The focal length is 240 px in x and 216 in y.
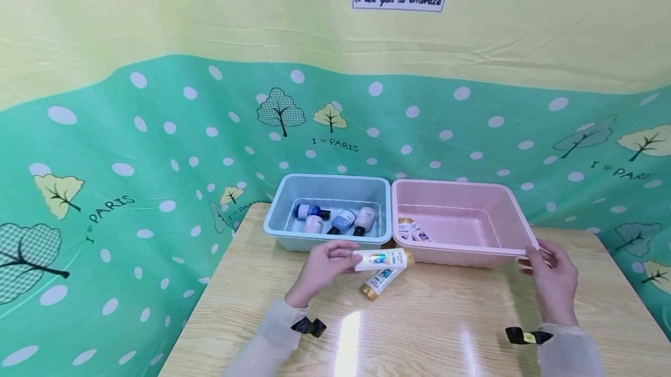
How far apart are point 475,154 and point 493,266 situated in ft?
1.031

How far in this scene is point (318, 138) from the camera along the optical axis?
0.581 metres

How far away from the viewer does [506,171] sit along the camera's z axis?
579 millimetres

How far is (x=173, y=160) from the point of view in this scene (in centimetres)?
47.4

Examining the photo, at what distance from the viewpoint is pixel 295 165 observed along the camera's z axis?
65.9 centimetres

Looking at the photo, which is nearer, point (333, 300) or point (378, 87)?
point (378, 87)

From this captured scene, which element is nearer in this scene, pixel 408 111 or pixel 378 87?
pixel 378 87

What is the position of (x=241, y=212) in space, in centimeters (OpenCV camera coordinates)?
(-31.6, 8.5, 78.6)

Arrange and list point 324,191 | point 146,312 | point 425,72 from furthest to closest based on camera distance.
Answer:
point 324,191 → point 146,312 → point 425,72

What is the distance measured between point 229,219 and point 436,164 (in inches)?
24.54

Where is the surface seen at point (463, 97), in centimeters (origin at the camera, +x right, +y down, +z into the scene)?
(22.7, -18.4, 44.7)

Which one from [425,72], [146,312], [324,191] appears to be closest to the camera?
[425,72]

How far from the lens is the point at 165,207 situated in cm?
45.7

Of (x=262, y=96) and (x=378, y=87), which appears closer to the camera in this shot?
(x=378, y=87)

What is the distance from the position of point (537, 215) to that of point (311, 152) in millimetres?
636

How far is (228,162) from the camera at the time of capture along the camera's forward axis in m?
0.658

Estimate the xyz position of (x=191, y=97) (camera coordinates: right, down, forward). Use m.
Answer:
(-0.306, -0.210, 0.504)

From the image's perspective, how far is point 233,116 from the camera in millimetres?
539

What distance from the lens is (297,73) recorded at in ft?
1.517

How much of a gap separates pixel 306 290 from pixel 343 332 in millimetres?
199

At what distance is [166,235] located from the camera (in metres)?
0.500

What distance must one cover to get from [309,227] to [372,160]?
263 millimetres

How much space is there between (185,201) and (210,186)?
0.462 feet
